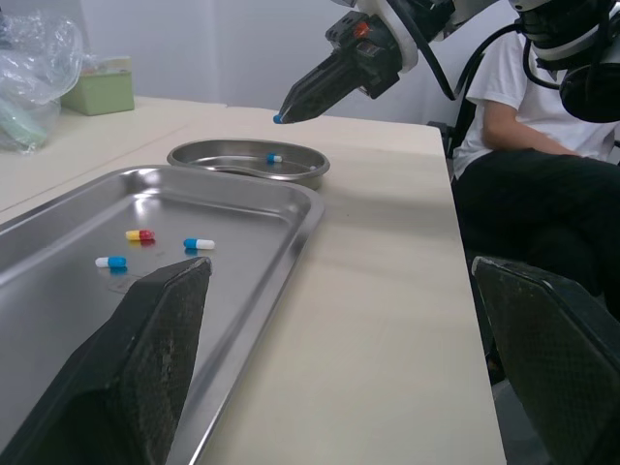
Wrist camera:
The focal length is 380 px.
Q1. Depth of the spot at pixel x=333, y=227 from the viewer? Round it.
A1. Estimated at 34 cm.

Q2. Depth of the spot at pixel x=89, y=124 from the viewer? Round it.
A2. Estimated at 59 cm.

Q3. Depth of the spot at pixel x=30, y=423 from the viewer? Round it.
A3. Estimated at 5 cm.

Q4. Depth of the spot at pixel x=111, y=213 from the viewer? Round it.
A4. Estimated at 34 cm.

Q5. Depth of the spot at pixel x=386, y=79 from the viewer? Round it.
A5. Estimated at 30 cm.

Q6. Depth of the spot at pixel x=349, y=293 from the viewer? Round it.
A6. Estimated at 26 cm.

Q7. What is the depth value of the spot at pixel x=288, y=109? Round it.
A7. It's roughly 33 cm from the lens.

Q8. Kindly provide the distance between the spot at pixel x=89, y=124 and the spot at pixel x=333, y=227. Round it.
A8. My estimate is 48 cm.

